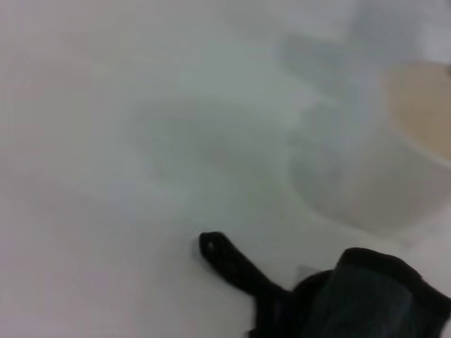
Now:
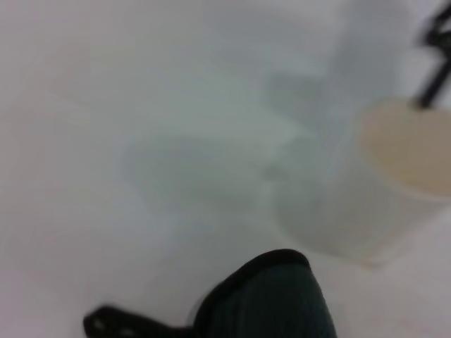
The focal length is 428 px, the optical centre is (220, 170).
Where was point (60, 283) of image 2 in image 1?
[92, 227]
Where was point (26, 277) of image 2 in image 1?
[58, 218]
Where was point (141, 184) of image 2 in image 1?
[178, 136]
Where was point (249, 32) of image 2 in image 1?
out of view
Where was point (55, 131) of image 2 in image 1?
[93, 73]
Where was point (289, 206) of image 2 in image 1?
[332, 173]
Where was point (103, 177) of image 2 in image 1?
[140, 125]
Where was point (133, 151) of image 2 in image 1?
[172, 101]
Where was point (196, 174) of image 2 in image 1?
[236, 131]
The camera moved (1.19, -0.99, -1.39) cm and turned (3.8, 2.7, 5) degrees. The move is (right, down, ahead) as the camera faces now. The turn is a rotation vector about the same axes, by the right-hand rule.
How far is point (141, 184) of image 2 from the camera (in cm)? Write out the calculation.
Match in image 1: (178, 136)
Lens distortion: small
Without the rotation = (178, 136) rotated by (-3.8, -2.7, -5) degrees = (156, 169)
Shift in x = 156 − 141 = 15 px
Pixels from centre = 156 − 220 = -64 px
Depth = (focal length × move right − pixels from centre × move ahead) / shift = (428 × 1.19 − (-64) × (-1.39)) / 15 = (509.32 − 88.96) / 15 = 420.36 / 15 = 28.0 cm
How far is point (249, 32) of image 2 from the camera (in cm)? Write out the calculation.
Match in image 1: out of view, so can't triangulate
Estimated depth ≈ 40.9 cm
